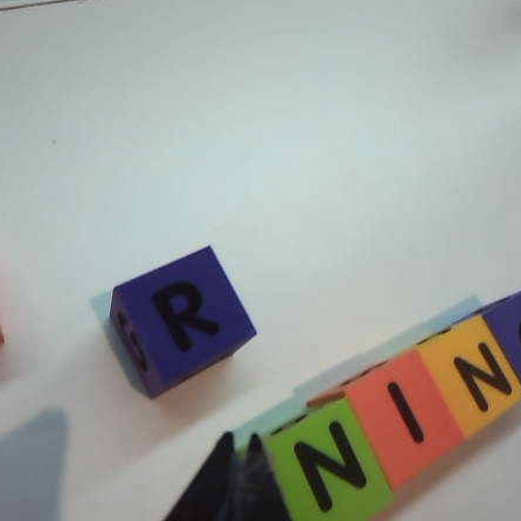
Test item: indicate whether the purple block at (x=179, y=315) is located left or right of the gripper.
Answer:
left
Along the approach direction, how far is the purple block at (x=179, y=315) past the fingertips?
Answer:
around 0.134 metres
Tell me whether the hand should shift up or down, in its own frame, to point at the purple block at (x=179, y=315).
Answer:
down
